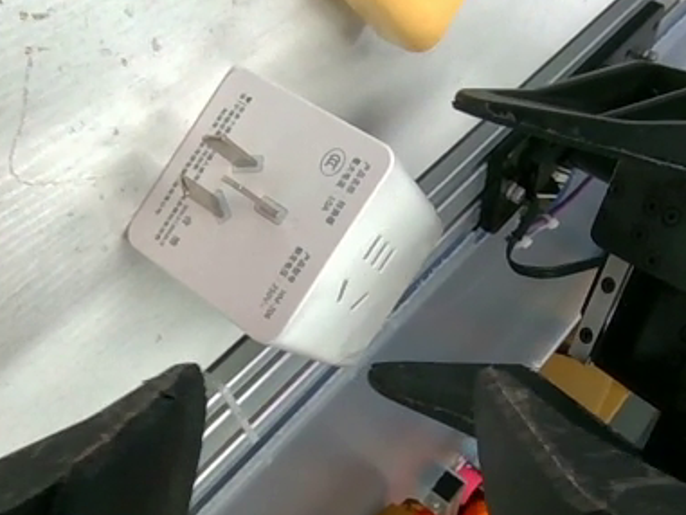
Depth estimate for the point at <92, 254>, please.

7.8 in

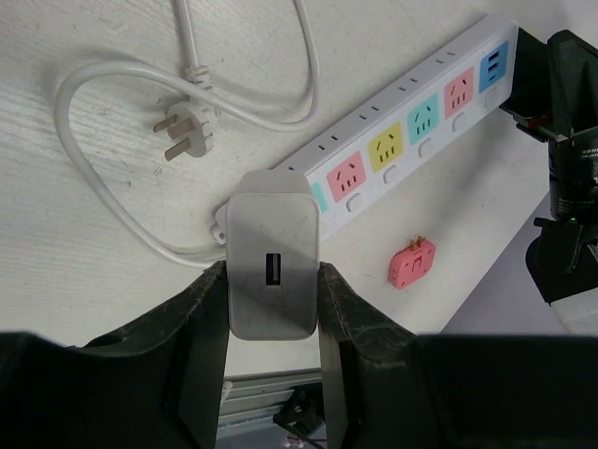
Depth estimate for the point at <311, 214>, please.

5.0 in

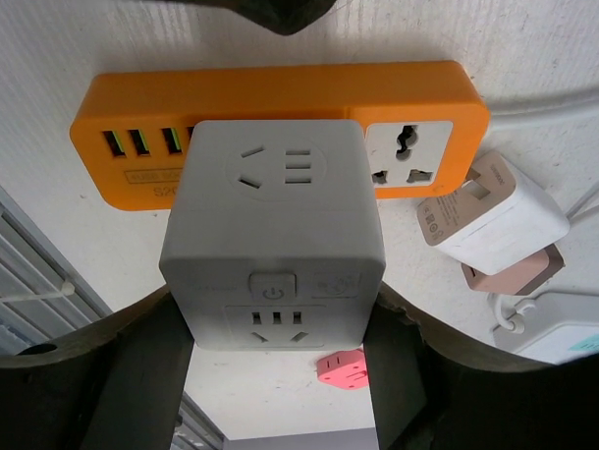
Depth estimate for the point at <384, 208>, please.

8.9 in

